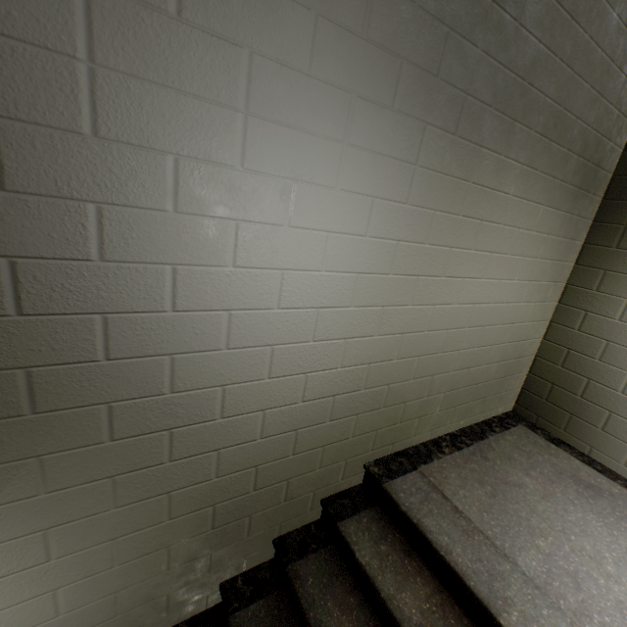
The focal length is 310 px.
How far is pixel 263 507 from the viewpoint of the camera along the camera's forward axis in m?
1.70

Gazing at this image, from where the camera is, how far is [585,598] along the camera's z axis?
1.47 metres

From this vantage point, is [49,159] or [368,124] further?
[368,124]

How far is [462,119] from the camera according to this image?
1.44 metres

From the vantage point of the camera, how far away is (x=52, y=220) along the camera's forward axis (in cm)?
85

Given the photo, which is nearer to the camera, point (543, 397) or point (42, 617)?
point (42, 617)

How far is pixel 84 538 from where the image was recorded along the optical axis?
1.23 metres

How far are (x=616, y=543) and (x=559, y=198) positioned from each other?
2097 millimetres

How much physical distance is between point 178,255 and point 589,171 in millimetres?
2716

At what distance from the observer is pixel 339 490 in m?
2.01

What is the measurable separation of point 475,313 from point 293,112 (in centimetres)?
168

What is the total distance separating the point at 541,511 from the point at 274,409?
1.79 metres

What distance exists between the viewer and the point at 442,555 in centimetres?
156

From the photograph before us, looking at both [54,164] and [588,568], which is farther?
[588,568]

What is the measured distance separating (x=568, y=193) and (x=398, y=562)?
8.31 ft

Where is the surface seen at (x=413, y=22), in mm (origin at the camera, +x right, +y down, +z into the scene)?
(371, -1078, 1159)

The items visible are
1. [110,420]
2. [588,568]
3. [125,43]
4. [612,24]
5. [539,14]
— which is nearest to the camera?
[125,43]

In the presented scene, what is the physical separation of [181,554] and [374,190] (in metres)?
1.93

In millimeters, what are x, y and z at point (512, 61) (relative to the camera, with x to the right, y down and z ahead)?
(932, -1179, 1465)

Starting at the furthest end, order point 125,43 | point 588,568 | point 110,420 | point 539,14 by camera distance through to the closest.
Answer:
point 588,568, point 539,14, point 110,420, point 125,43

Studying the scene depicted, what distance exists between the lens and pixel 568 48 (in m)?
1.62

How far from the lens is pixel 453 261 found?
177 cm

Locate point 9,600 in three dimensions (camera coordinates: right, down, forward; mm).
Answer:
(-1135, 1069, 1170)
